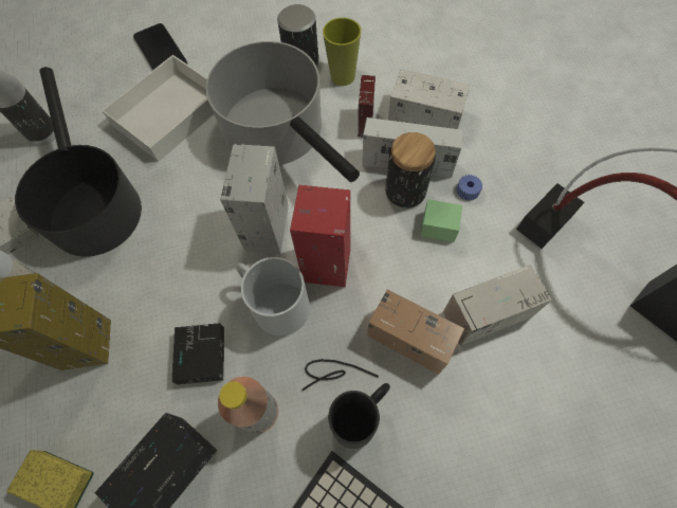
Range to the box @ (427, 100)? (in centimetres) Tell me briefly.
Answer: Depth: 87.0 cm.
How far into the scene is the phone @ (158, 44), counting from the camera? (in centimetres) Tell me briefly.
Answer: Looks like 103.2 cm.
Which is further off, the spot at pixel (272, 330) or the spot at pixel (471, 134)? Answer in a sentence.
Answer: The spot at pixel (471, 134) lies farther out.
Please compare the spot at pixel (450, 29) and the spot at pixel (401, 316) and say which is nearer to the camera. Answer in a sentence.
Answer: The spot at pixel (401, 316) is the nearer one.
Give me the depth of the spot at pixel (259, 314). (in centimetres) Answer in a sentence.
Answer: The spot at pixel (259, 314) sits about 67.2 cm away.
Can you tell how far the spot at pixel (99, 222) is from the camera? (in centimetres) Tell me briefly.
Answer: Looks like 76.6 cm.
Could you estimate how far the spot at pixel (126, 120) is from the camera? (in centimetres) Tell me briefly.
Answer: 95.4 cm, roughly.
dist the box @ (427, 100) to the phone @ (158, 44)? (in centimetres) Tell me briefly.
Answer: Roughly 60.2 cm.
